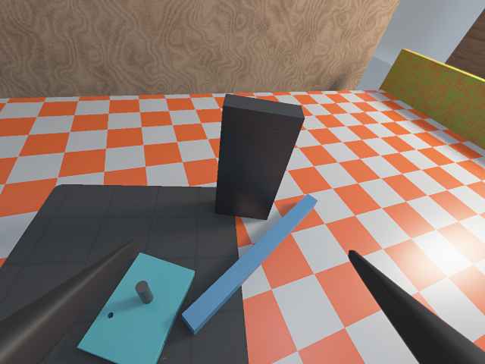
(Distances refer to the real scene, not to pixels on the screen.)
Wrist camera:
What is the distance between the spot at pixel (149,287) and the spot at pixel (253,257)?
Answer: 10 centimetres
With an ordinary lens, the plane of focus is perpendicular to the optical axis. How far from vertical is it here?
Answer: 45 degrees
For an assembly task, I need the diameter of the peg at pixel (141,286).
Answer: 1 centimetre
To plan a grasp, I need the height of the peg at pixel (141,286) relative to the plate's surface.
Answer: 3 centimetres
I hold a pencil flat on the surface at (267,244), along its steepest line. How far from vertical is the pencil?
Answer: 89 degrees
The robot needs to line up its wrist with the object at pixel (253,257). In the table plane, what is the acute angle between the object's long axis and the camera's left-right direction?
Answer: 47 degrees
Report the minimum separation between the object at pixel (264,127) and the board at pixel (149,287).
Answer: 7 centimetres
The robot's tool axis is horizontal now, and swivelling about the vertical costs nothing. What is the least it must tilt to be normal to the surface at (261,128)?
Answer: 0 degrees
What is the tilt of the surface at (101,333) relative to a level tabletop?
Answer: 0 degrees
